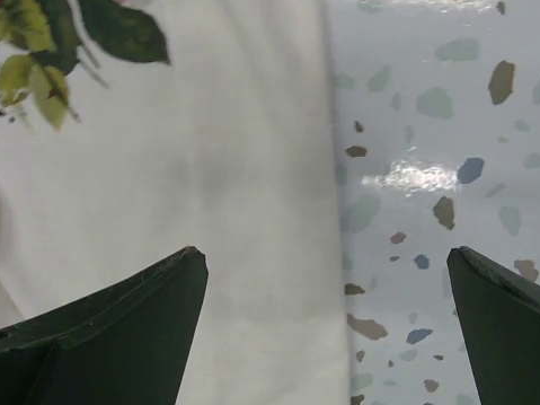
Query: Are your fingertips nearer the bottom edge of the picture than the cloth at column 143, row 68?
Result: yes
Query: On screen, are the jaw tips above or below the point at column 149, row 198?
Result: below
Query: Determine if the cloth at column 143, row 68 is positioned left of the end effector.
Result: yes
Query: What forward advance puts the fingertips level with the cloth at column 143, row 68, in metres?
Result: 0.097 m
